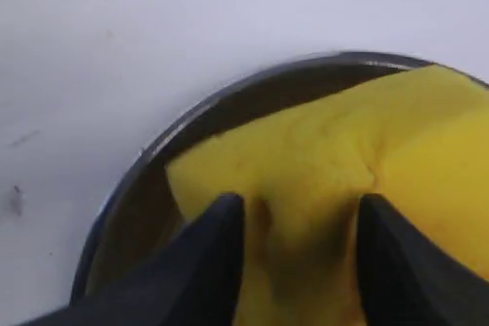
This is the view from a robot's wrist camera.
### The round shallow stainless-steel plate at (168,135) sits on which side of the fingers, left or right?
Left.

### Distance from the jaw tips to the round shallow stainless-steel plate at (168,135) along the approach axis?
139 mm.

